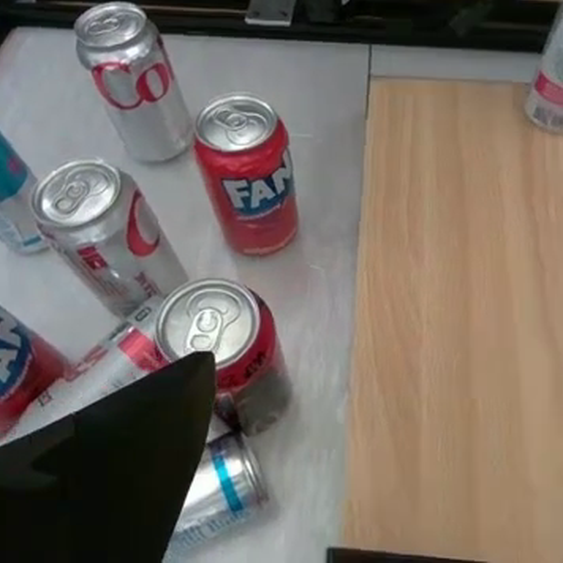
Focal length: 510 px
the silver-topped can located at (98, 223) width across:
0.059 m
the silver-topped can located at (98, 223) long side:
0.103 m
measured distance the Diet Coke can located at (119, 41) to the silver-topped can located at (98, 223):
0.168 m
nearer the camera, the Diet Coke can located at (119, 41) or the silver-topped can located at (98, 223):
the silver-topped can
